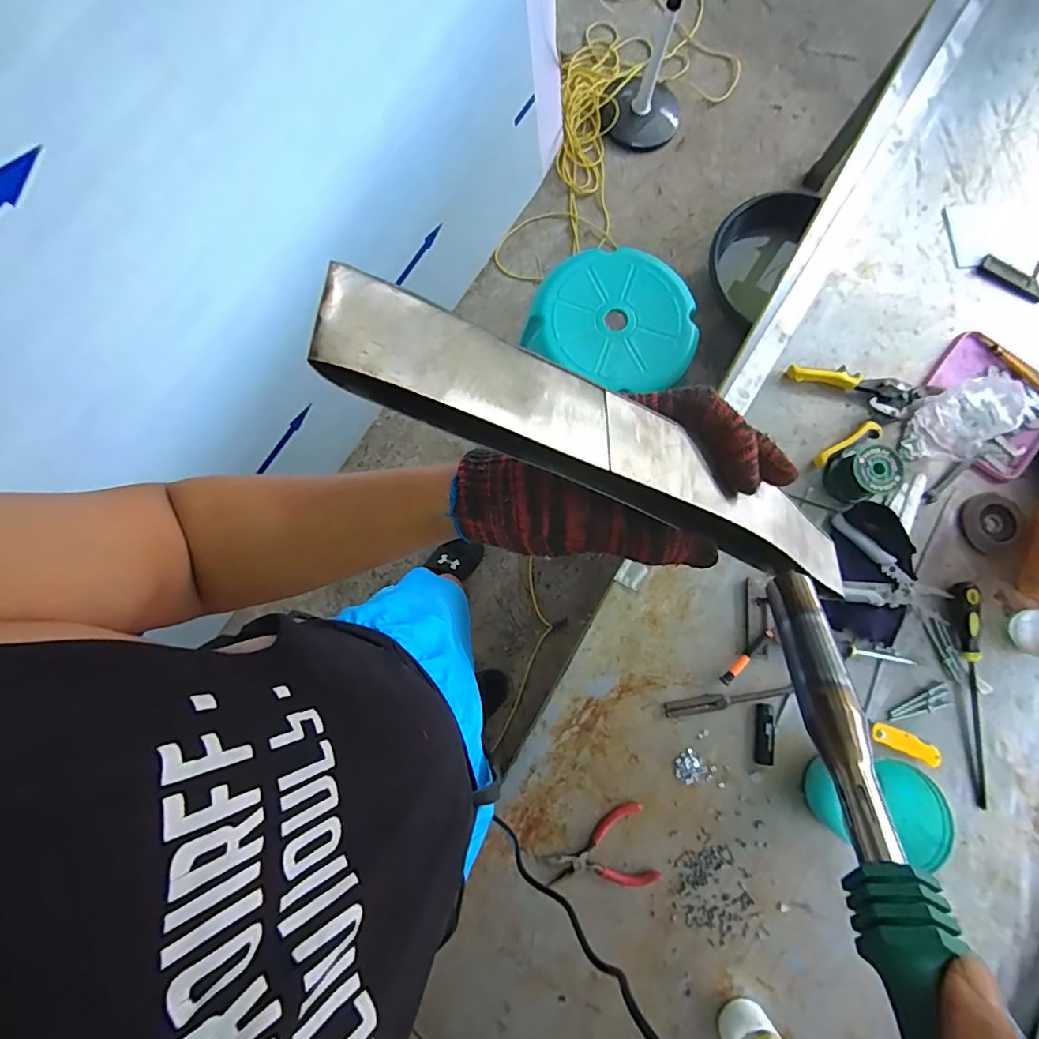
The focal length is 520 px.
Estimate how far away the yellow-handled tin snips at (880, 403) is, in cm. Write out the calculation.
Edge pixels: (783, 375), (923, 396)
Actual size across the view ≈ 21.2 cm
Size in the image = √((923 - 783)² + (396 - 375)²) = 142 px
Distance from the camera = focal length × actual size / size in the image = 520 × 21.2 / 142 = 77.6 cm
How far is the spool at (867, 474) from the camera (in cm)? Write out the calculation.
Edge pixels: (822, 473), (904, 473)
Actual size across the view ≈ 11.7 cm
Size in the image = 904 - 822 = 82 px
Distance from the camera = focal length × actual size / size in the image = 520 × 11.7 / 82 = 74.2 cm
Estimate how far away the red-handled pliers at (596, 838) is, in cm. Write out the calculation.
Edge pixels: (550, 878), (661, 878)
Actual size across the view ≈ 14.4 cm
Size in the image = 661 - 550 = 111 px
Distance from the camera = focal length × actual size / size in the image = 520 × 14.4 / 111 = 67.5 cm
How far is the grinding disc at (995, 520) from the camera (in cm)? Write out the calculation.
Edge pixels: (957, 524), (1026, 524)
Actual size across the view ≈ 10.1 cm
Size in the image = 1026 - 957 = 69 px
Distance from the camera = focal length × actual size / size in the image = 520 × 10.1 / 69 = 76.1 cm
